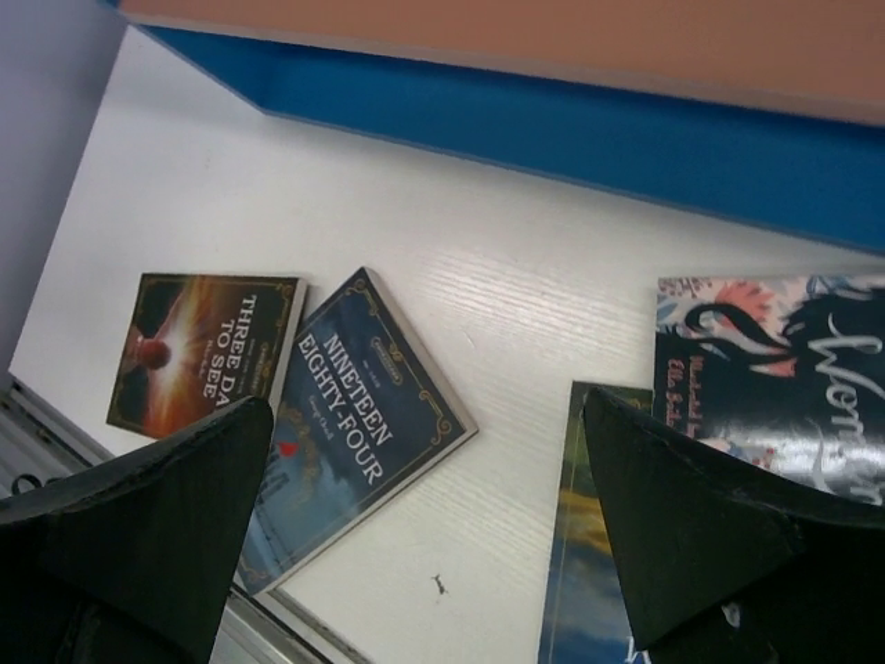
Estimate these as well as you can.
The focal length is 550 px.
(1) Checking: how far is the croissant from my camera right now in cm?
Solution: I'd need a view that shows the croissant, and this one doesn't.
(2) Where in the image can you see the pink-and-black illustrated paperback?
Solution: [775, 374]
